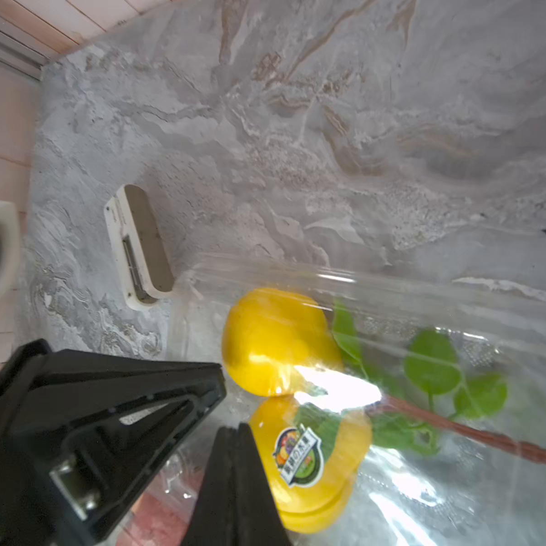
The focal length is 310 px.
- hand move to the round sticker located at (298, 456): Right 26 mm, down 36 mm, forward 20 mm
